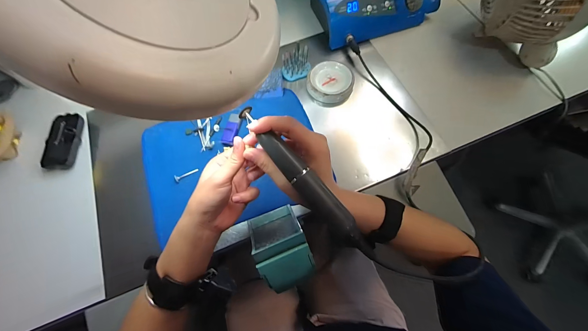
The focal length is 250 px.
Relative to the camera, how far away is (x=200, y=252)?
0.290 metres

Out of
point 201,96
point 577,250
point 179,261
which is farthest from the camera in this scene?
point 577,250

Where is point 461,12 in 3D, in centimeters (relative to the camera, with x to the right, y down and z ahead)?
(38.6, -35.3, 57.3)

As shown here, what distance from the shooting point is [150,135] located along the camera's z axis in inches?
18.50

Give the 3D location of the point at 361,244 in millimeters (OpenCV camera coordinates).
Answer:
(66, 78, 243)

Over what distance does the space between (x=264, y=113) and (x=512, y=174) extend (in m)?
1.250

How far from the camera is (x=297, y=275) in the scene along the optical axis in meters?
0.345

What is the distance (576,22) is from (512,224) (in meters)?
1.119

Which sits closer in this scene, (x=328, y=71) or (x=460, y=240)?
(x=460, y=240)

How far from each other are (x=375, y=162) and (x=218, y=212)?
562mm

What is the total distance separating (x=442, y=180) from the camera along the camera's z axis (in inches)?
17.59

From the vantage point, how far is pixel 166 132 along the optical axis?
47.3 centimetres

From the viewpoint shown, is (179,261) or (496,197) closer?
(179,261)

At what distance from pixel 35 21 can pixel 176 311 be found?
307 mm

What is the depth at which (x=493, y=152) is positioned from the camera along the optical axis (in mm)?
1088

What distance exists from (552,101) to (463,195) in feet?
3.130

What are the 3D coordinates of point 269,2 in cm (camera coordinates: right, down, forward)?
(-2.4, -15.6, 23.7)

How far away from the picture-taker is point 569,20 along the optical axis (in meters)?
0.403

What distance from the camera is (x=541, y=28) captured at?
0.441 metres

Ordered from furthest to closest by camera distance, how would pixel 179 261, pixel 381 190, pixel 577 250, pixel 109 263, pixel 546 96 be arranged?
pixel 577 250, pixel 109 263, pixel 546 96, pixel 381 190, pixel 179 261

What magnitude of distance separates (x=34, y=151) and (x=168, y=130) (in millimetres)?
284

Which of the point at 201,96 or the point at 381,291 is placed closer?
the point at 201,96

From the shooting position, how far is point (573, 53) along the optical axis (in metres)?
0.788
